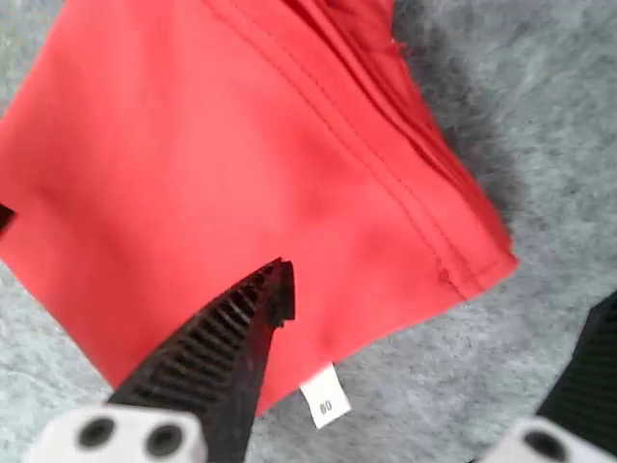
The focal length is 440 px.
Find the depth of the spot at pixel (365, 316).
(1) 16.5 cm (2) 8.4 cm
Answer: 1
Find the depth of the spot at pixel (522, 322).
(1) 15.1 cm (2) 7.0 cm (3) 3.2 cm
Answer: 1
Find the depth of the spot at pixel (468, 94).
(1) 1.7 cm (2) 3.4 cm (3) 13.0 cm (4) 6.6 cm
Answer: 3
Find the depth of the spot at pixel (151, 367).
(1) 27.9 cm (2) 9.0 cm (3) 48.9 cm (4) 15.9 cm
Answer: 2
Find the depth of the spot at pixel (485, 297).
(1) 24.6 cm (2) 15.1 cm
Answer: 2
